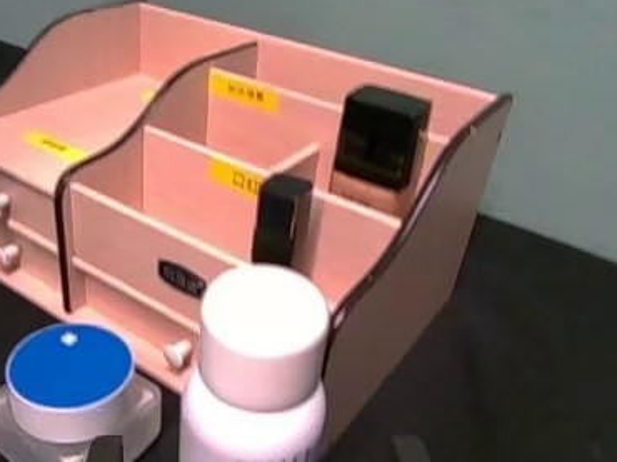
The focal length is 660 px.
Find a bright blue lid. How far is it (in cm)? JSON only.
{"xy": [69, 366], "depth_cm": 27.6}
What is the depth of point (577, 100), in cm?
47.3
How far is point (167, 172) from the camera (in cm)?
36.9
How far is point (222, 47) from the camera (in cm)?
45.0
